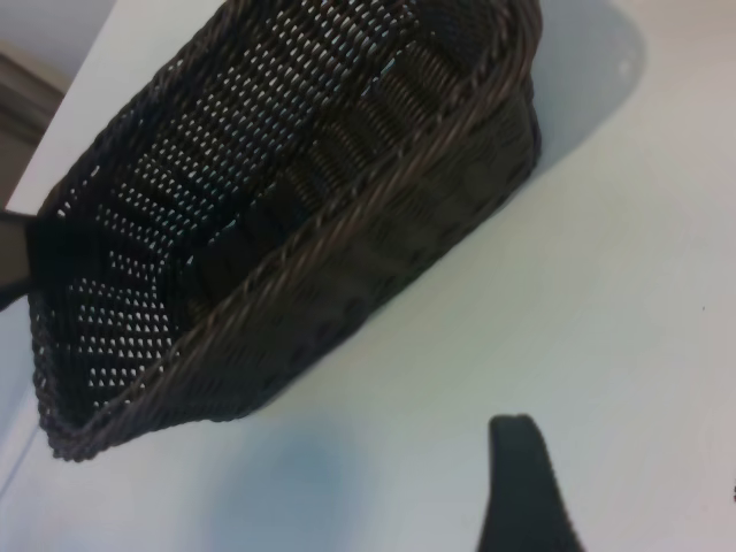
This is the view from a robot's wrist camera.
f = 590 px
the spot at pixel 300,504 distance from lens: 29.3 cm.
the spot at pixel 508,401 depth (from camera): 25.8 cm.
the spot at pixel 300,504 to the spot at pixel 649,452 straight line: 16.3 cm.
camera range to the spot at pixel 475,409: 26.5 cm.
the spot at pixel 406,524 depth: 25.8 cm.
